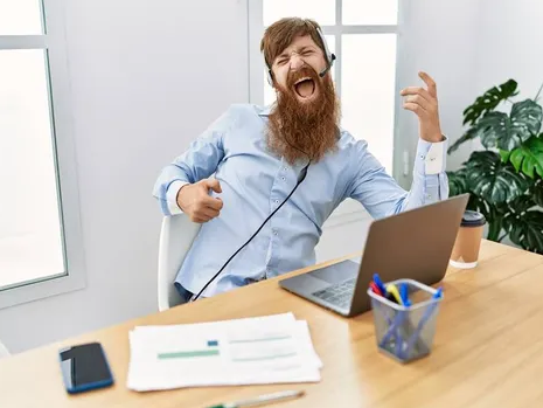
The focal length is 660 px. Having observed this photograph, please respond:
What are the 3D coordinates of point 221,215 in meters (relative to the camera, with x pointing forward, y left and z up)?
(1.82, 0.14, -0.03)

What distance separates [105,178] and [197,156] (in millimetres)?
590

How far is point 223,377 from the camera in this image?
1027 millimetres

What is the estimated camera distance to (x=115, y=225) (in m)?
2.42

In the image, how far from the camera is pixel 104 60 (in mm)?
2281

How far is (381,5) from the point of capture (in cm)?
319

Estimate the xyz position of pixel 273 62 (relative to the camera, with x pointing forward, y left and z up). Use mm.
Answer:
(1862, -7, 400)

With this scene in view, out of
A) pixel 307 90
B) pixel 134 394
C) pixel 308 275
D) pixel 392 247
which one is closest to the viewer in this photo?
pixel 134 394

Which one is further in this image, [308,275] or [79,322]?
[79,322]

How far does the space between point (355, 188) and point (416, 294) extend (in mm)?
808

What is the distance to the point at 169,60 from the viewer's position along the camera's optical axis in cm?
243

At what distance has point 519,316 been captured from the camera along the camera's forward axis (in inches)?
49.5

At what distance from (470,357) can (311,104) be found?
0.98m

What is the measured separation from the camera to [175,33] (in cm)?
242

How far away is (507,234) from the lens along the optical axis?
3.23 metres

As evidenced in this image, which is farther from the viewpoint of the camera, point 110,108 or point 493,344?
point 110,108

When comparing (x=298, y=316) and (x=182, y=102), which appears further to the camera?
(x=182, y=102)

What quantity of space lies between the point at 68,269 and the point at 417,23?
2072 millimetres

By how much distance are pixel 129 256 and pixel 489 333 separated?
1.59 metres

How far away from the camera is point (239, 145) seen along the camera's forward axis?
6.22 feet

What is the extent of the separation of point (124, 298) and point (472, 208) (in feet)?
5.70

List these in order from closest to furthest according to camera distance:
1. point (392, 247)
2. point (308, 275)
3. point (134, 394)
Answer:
point (134, 394), point (392, 247), point (308, 275)

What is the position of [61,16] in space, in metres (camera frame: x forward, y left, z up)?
(2.16, 0.69, 0.61)
